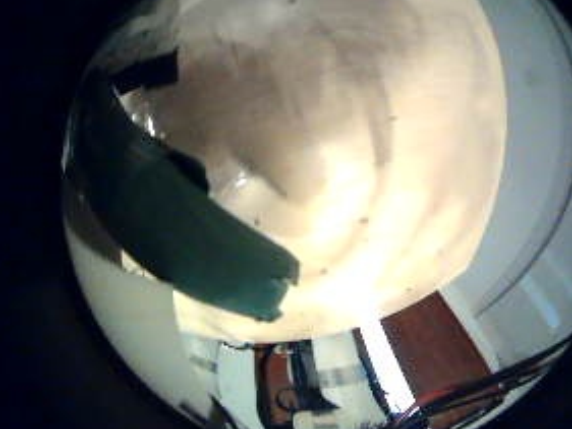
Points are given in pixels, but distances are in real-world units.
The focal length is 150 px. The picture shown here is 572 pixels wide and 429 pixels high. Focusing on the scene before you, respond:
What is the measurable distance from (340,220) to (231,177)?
7.7 centimetres

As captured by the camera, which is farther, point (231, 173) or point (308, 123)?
point (231, 173)

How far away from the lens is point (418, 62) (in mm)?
36

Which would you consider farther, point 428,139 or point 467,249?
point 467,249

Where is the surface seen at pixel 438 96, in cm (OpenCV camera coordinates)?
(9.2, -7.3, 4.4)

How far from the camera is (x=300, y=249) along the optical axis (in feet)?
0.396

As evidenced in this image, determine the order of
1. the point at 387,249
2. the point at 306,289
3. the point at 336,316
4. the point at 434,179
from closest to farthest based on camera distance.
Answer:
the point at 434,179 < the point at 387,249 < the point at 306,289 < the point at 336,316

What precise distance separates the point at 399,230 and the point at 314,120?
0.112 m

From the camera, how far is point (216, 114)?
72 millimetres

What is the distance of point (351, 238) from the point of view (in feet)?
0.370

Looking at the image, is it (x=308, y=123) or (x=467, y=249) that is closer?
(x=308, y=123)

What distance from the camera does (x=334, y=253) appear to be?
0.122 m

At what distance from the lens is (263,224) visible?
0.110m

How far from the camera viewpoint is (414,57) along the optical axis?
35mm

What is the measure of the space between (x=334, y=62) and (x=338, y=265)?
0.150 meters

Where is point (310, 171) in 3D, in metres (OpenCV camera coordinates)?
(0.013, -0.024, 0.085)

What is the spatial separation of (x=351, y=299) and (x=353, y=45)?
0.242 m

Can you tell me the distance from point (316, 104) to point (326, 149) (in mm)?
25

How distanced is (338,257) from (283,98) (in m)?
0.122

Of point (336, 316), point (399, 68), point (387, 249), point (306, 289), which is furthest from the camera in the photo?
point (336, 316)

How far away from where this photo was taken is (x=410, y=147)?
68 millimetres

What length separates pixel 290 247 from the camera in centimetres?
12.0

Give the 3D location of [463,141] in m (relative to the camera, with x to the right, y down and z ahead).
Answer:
(0.134, -0.052, 0.055)
